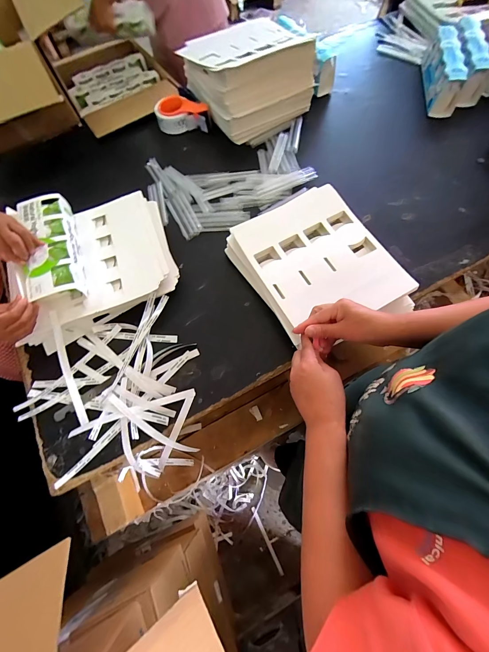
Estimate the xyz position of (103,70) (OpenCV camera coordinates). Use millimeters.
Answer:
(-516, -934, 1022)

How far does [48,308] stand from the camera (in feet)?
1.917

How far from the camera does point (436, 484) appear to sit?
0.186 metres

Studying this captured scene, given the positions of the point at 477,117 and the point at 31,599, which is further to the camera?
the point at 477,117

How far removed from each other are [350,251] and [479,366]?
1.441ft

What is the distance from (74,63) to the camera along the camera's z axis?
0.987 metres

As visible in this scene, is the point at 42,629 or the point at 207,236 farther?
the point at 207,236

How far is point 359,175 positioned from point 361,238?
1.055 feet

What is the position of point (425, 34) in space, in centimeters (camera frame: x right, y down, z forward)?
(58.9, -94.8, 90.9)

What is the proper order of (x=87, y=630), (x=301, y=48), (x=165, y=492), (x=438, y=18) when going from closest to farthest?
(x=87, y=630), (x=165, y=492), (x=301, y=48), (x=438, y=18)

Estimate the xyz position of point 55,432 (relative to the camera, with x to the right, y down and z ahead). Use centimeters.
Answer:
(-37.1, 20.9, 54.7)

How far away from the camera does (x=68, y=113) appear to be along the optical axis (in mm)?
815

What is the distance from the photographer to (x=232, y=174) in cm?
76.0

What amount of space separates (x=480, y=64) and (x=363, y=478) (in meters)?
1.126

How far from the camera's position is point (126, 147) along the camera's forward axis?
87.1cm

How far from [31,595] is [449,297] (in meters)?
0.922

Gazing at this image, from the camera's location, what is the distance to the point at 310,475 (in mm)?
325

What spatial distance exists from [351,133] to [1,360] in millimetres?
1164

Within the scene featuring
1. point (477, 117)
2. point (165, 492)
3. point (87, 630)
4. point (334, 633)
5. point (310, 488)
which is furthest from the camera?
point (477, 117)

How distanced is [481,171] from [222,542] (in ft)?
5.052

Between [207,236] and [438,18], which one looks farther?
[438,18]

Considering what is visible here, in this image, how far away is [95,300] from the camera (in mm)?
597

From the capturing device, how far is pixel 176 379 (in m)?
0.578
